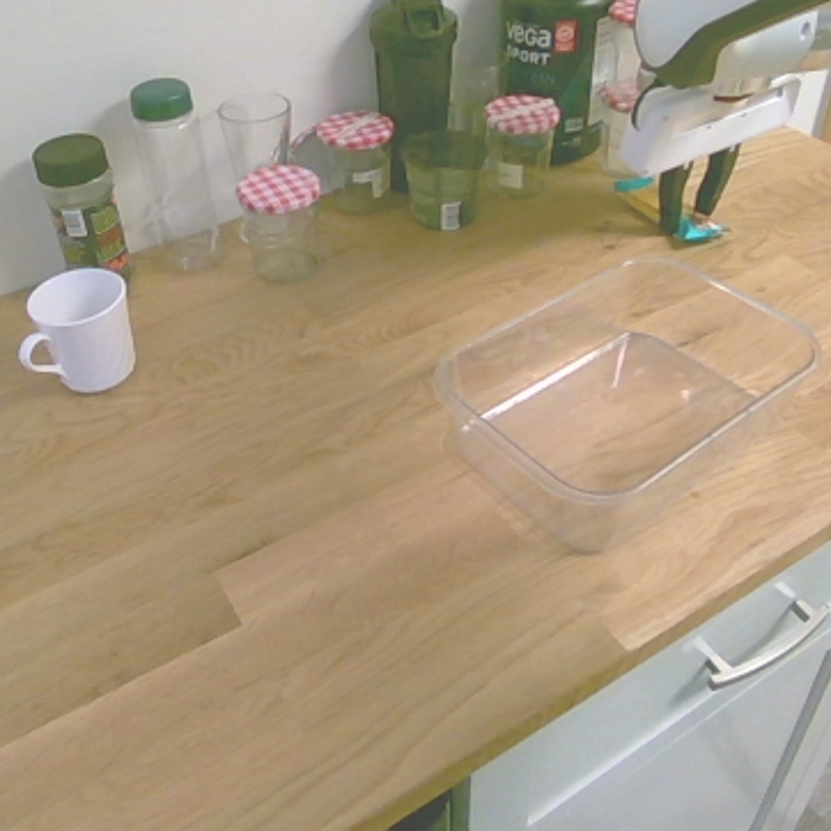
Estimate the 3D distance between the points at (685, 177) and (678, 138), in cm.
6.4
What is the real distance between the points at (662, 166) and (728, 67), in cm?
17.8
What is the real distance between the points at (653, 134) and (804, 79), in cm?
17.3
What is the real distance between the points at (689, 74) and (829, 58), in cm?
11.2
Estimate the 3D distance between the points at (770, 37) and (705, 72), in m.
0.050
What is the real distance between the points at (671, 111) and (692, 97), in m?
0.025
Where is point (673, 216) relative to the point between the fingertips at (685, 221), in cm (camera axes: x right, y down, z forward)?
-2.4, -0.1, -3.3
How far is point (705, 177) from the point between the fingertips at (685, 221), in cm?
4.9
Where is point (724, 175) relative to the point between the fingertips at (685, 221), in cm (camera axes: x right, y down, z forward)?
2.5, -4.3, -3.7
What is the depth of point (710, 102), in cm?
82.5
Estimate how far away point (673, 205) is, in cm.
90.7
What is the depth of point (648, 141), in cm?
82.0
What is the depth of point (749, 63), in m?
0.677
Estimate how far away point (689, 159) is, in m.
0.863
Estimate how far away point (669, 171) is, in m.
0.884
